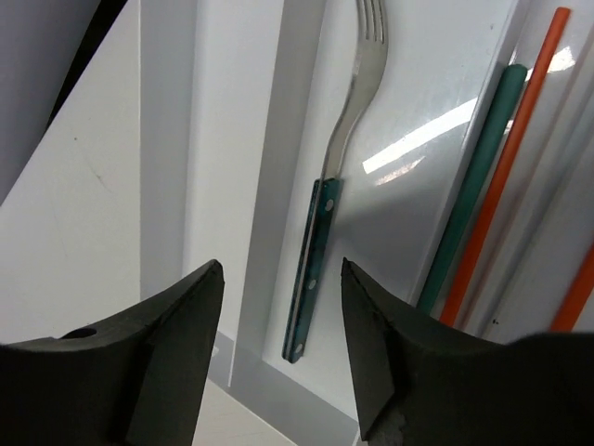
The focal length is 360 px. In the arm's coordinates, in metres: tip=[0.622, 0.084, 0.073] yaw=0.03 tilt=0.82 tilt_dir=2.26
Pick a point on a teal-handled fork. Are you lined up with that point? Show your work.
Teal-handled fork: pixel (320, 236)
Where the gripper would land if lowered straight down: (336, 239)
Gap right in the picture ≈ -0.007 m
Gap up in the picture ≈ 0.001 m
Picture right, in the arm's axes = (cos(yaw), sin(yaw)) = (cos(0.03), sin(0.03)) = (1.000, 0.030)
Picture up, in the arm's axes = (-sin(yaw), cos(yaw)) = (-0.030, 1.000)
Move = gap right × picture right + gap up × picture up = -0.007 × (1.000, 0.030) + 0.001 × (-0.030, 1.000) = (-0.007, 0.001) m
New position = tip + move = (0.622, 0.084) + (-0.007, 0.001) = (0.615, 0.085) m
Distance to move = √((-0.007)² + 0.001²) = 0.007 m
Lined up (within 0.02 m)? 0.007 < 0.02, so yes
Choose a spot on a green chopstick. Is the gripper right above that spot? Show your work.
Green chopstick: pixel (473, 187)
Where the gripper would land if lowered straight down: (336, 239)
Gap right in the picture ≈ 0.061 m
Gap up in the picture ≈ 0.033 m
Picture right, in the arm's axes = (cos(yaw), sin(yaw)) = (cos(0.03), sin(0.03)) = (1.000, 0.030)
Picture up, in the arm's axes = (-sin(yaw), cos(yaw)) = (-0.030, 1.000)
Move = gap right × picture right + gap up × picture up = 0.061 × (1.000, 0.030) + 0.033 × (-0.030, 1.000) = (0.060, 0.035) m
New position = tip + move = (0.622, 0.084) + (0.060, 0.035) = (0.682, 0.119) m
Distance to move = √(0.060² + 0.035²) = 0.069 m
Lined up (within 0.02 m)? 0.069 ≥ 0.02, so no
